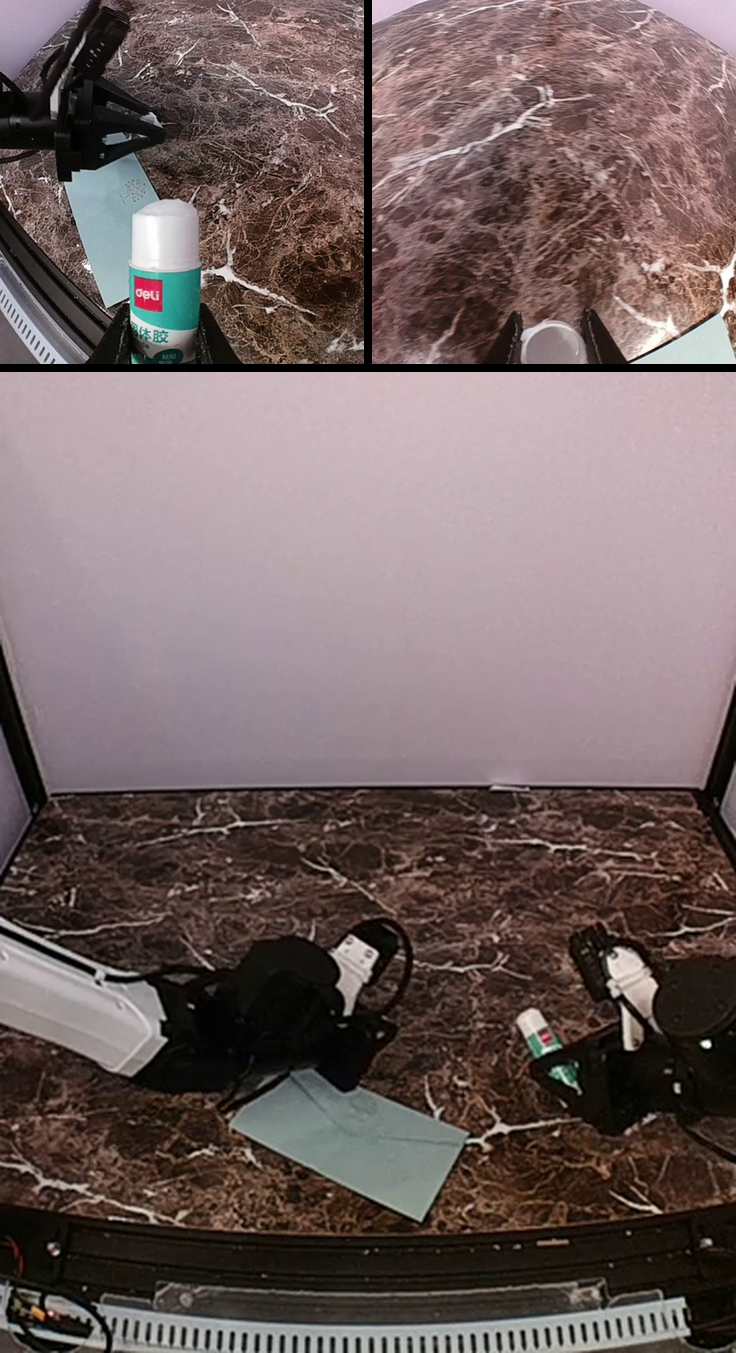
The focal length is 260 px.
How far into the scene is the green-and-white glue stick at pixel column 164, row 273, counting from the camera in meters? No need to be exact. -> Around 0.07 m.
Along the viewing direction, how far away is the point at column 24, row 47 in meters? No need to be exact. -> I'd say 0.58 m.
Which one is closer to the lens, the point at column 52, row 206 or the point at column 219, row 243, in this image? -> Closer: the point at column 219, row 243
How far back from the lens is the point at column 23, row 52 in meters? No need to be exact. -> Somewhere near 0.59 m.
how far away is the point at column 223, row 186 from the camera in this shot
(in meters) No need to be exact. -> Its depth is about 0.28 m.
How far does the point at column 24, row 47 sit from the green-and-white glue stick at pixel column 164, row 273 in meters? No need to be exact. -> Approximately 0.79 m.
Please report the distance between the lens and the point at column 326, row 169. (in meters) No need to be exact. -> The point at column 326, row 169 sits about 0.26 m away.
